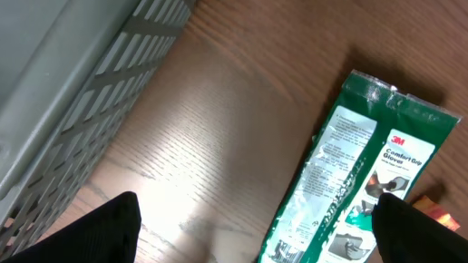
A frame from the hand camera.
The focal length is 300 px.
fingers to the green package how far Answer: Measured from the fingertips, the green package is 11.4in away.
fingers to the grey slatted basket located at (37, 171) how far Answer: Measured from the fingertips, the grey slatted basket is 5.8in away.
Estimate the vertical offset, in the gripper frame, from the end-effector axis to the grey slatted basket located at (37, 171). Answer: The TCP, moving up or down in the end effector's frame to center on the grey slatted basket located at (37, 171), needs to go 1.5in down.
